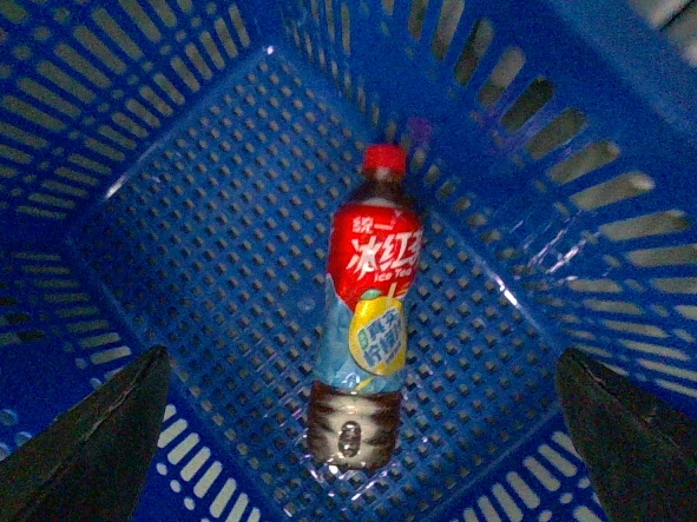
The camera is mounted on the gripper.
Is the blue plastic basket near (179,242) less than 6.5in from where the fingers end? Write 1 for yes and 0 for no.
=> 0
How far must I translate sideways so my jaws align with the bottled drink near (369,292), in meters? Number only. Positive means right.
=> 0.024
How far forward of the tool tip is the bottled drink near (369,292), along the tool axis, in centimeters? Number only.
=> 17.7
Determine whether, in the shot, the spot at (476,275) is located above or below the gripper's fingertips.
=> above
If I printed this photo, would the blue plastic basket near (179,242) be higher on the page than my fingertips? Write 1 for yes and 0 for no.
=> 1
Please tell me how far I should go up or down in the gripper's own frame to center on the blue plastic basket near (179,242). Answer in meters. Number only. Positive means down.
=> 0.111
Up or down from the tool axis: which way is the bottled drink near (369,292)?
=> down
